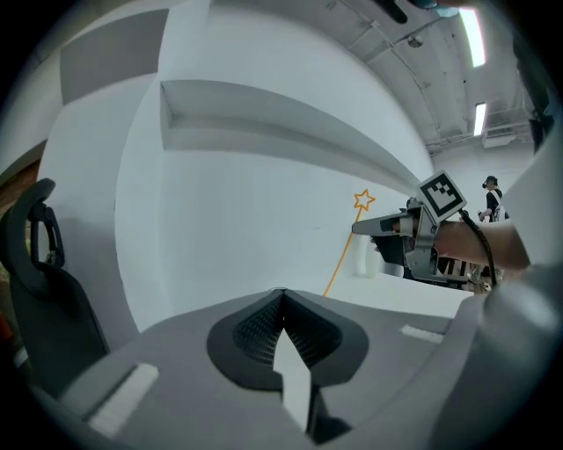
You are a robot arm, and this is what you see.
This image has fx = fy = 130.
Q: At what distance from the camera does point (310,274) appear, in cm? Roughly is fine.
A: Around 54cm
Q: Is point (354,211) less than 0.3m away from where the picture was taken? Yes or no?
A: No
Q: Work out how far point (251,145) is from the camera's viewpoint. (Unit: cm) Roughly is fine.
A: Around 44cm
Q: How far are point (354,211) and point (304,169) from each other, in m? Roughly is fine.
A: Around 0.36m
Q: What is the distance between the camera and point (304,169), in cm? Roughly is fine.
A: Around 53cm
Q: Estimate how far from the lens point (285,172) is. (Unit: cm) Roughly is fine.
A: Around 50cm
